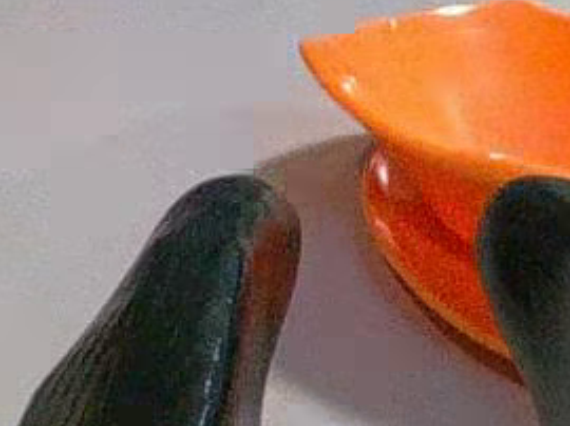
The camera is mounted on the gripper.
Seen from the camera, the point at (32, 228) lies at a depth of 30.5 centimeters.
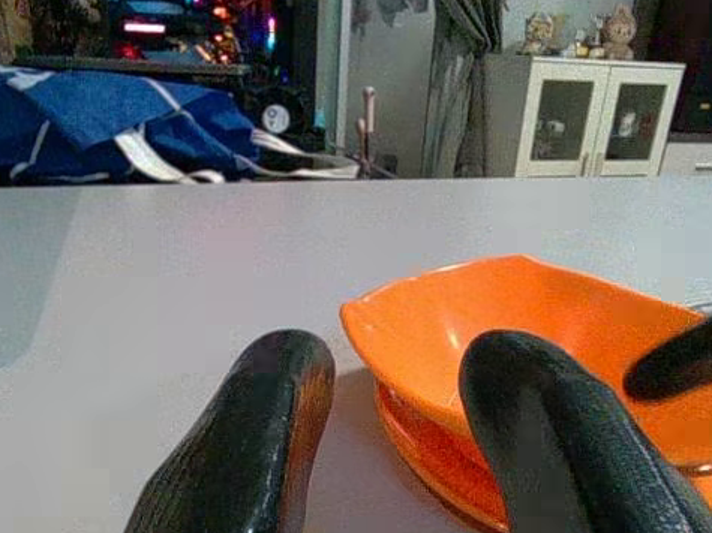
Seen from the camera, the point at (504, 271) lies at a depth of 33.5 centimeters.
